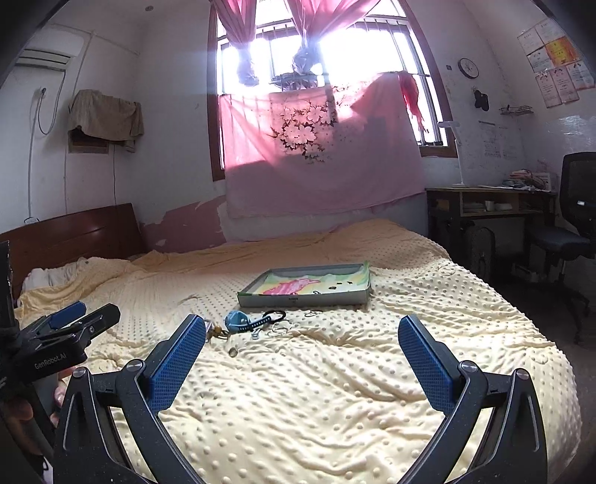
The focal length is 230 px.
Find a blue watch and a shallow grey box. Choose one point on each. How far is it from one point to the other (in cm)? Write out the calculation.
Blue watch: pixel (238, 321), depth ≈ 52.7 cm
Shallow grey box: pixel (304, 300), depth ≈ 55.0 cm
Difference in the image plane ≈ 16.7 cm
Depth difference = 55.0 − 52.7 = 2.3 cm
Distance = √(difference in the image plane² + depth difference²) = √(16.7² + 2.3²) = 16.9 cm
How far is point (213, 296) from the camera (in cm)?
68.5
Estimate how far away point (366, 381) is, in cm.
28.8
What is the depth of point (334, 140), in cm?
134.8
